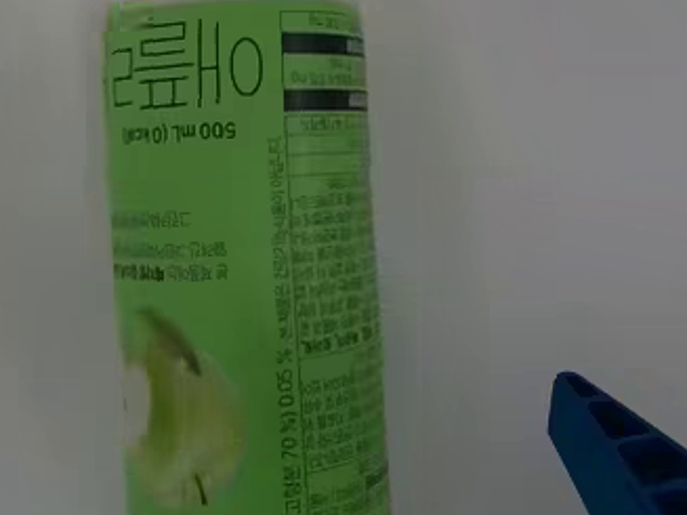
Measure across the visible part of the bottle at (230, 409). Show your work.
True span ≈ 5.8 cm
Opposite edges: (126, 416), (382, 401)
Span in pixels = √((382 - 126)² + (416 - 401)²) = 256 px
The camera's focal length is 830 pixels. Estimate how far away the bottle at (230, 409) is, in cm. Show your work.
Distance = focal length × true span / span in pixels = 830 × 5.8 / 256 = 18.8 cm
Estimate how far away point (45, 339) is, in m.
0.234
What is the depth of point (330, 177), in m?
0.178
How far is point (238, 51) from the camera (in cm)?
17.2
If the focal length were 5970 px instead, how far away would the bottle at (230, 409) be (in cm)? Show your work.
Distance = focal length × true span / span in pixels = 5970 × 5.8 / 256 = 135.3 cm
